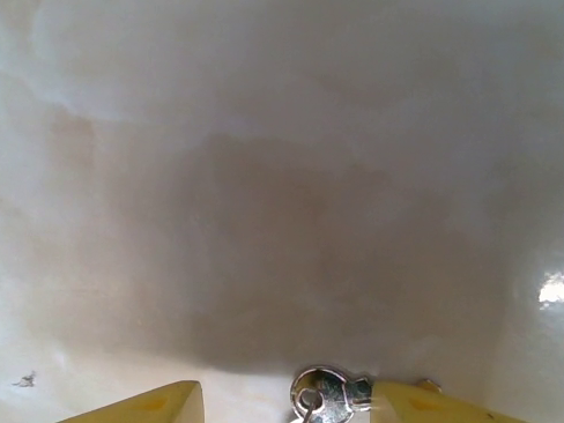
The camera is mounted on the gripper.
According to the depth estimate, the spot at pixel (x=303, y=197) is 0.083 meters from the camera.
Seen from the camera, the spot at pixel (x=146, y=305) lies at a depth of 0.100 meters.
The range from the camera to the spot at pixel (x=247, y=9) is 0.075 meters.
